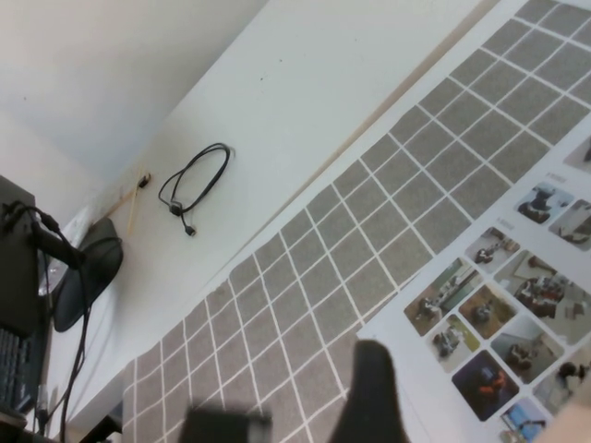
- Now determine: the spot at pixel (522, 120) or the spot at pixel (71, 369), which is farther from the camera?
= spot at pixel (71, 369)
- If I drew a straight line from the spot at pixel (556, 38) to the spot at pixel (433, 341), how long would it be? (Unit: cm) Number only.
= 29.0
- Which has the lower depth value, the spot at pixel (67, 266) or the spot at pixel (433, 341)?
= spot at pixel (433, 341)
